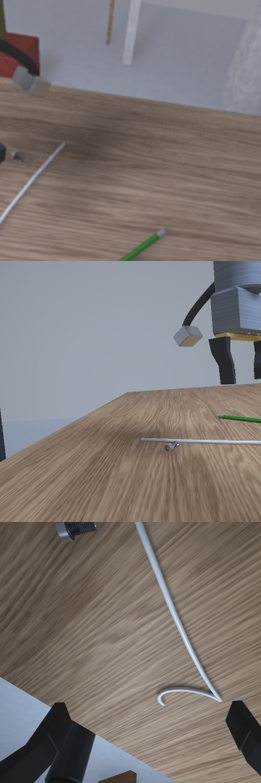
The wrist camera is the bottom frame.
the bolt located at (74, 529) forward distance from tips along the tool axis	97 millimeters
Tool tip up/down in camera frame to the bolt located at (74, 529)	up
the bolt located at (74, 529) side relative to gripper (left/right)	left
